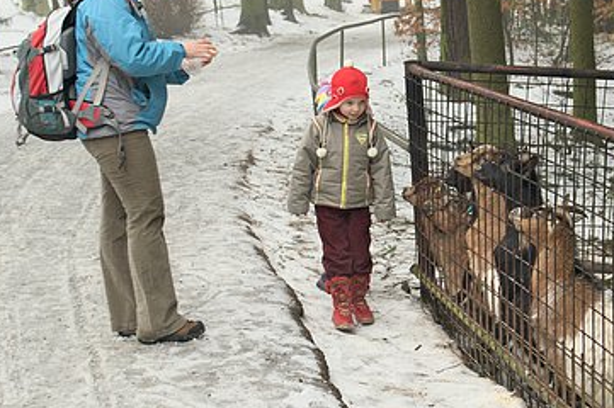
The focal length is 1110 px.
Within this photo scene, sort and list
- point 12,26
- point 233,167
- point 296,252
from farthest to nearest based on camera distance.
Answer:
point 12,26 > point 233,167 > point 296,252

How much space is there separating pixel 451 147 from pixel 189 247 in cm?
205

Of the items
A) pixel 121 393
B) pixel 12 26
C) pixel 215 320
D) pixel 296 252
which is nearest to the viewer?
pixel 121 393

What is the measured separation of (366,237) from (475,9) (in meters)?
6.13

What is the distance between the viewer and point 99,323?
6.11 m

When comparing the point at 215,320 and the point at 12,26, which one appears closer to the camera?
the point at 215,320

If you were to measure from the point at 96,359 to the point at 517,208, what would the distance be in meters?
2.20

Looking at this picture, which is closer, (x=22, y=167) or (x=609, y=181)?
(x=609, y=181)

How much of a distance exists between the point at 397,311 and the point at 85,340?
2052mm

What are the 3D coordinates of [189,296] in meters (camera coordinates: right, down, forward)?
(-0.67, 0.53, 6.46)

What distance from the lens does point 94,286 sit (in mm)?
6847

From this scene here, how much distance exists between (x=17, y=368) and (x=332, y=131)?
6.95 feet

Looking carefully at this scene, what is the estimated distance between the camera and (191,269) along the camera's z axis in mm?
7028

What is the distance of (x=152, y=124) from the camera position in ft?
17.8

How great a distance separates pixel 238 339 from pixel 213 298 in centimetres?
74

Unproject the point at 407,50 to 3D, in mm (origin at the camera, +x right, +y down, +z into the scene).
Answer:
(2685, -4114, 29710)

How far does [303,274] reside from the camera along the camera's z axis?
770cm

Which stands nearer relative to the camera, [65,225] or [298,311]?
[298,311]

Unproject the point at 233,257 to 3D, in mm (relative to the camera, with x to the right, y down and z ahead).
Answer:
(-478, 353, 7358)

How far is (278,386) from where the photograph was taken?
200 inches

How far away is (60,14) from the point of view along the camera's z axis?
5.22m

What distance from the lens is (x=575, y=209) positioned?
15.7 feet

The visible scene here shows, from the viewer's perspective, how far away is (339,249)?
21.3 feet
